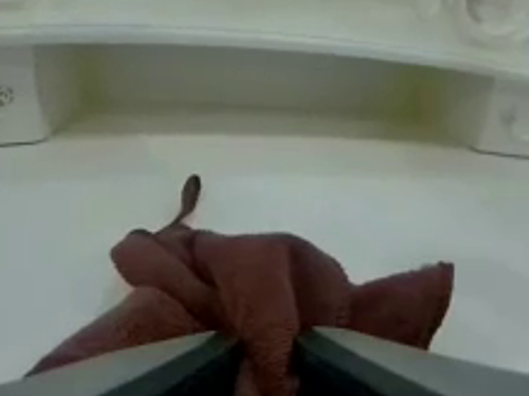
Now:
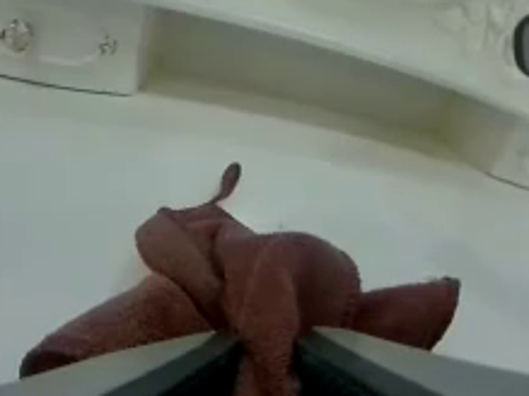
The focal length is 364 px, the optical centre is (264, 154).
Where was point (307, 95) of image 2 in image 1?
[253, 101]
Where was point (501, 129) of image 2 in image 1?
[478, 95]
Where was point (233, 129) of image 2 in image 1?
[153, 157]
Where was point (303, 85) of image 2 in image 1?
[245, 92]
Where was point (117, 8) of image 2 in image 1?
[3, 55]
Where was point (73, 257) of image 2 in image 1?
out of view
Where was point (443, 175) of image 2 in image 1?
[415, 162]
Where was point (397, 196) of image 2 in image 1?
[350, 201]
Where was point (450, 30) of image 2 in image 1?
out of view
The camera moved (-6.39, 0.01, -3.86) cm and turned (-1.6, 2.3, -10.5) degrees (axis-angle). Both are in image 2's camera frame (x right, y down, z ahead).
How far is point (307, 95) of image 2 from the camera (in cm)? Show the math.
Same point in image 1: (253, 101)
Lens distortion: small
Without the rotation = (253, 101) rotated by (1.6, -2.3, 10.5) degrees = (249, 88)
Parallax in x = 249 - 307 = -58 px
Pixels from centre = 249 - 264 = -15 px
Depth = (focal length * move right - pixels from centre * move ahead) / parallax = (364 * (-6.39) - (-15) * (-3.86)) / (-58) = (-2325.96 - 57.9) / (-58) = -2383.86 / (-58) = 41.1 cm
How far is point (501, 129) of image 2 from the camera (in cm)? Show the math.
Same point in image 1: (478, 95)
Lens distortion: too large to triangulate
Depth ≈ 36.3 cm
